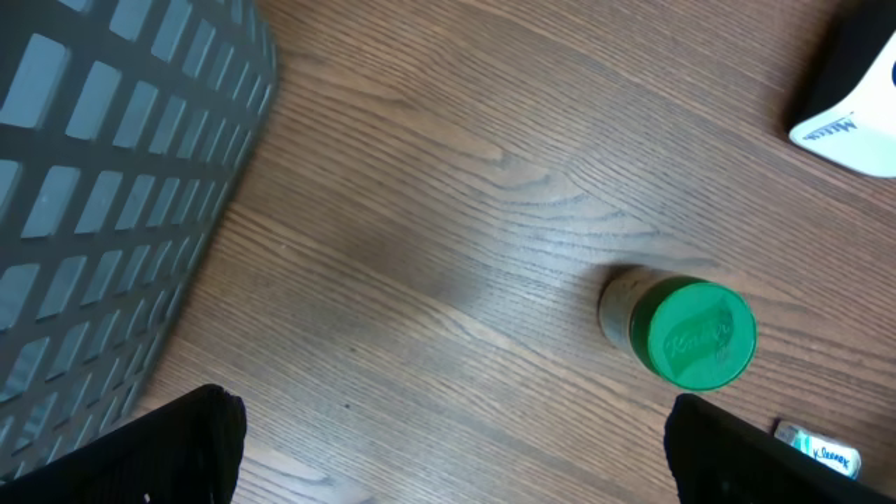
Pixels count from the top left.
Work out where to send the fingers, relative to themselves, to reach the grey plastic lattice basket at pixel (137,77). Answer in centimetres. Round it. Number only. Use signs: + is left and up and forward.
11, 6, 11
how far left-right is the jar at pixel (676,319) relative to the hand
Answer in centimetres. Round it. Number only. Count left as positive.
-13
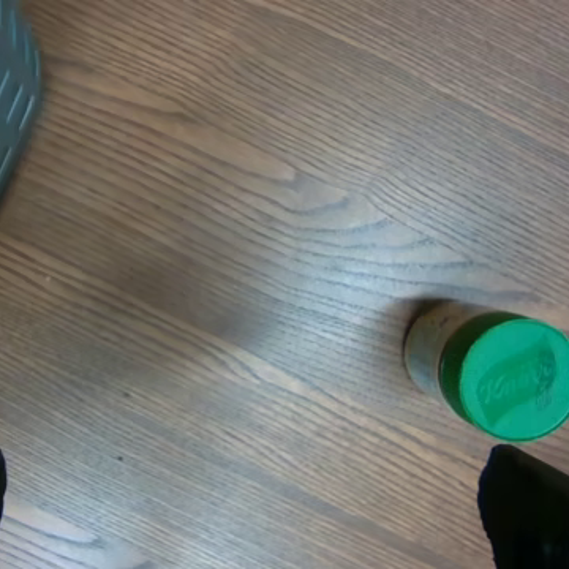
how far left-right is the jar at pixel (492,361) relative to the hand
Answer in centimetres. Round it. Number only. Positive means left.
-13
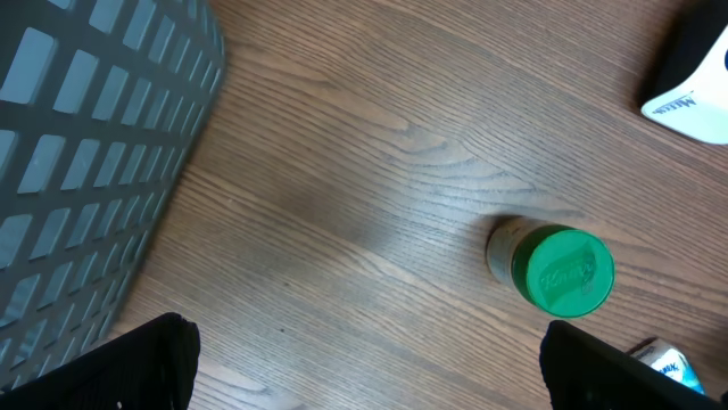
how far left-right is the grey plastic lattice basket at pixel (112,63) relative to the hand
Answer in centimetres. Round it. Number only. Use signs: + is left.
11
